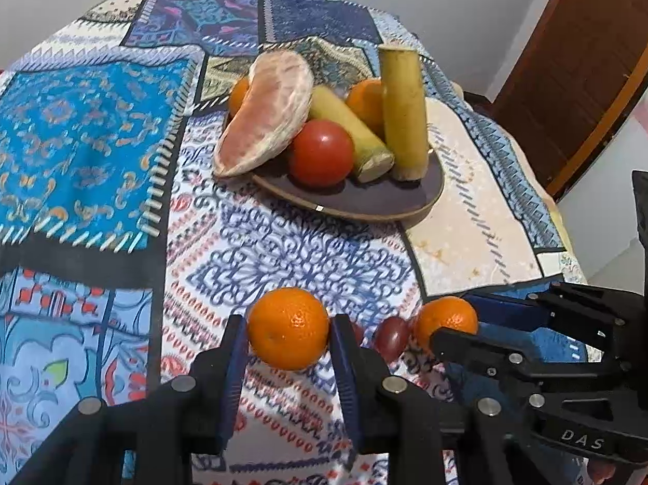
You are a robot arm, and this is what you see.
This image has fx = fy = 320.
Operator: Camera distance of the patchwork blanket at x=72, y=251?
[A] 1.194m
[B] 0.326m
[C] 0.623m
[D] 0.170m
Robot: [D]
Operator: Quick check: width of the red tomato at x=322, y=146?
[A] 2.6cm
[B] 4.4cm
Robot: [B]
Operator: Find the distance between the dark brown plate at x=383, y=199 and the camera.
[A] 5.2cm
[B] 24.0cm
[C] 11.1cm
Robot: [B]
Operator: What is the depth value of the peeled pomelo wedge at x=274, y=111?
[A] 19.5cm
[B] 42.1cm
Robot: [A]
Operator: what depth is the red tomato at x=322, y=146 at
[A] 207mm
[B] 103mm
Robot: [A]
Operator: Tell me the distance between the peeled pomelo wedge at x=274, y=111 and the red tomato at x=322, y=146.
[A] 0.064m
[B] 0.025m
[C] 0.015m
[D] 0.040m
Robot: [D]
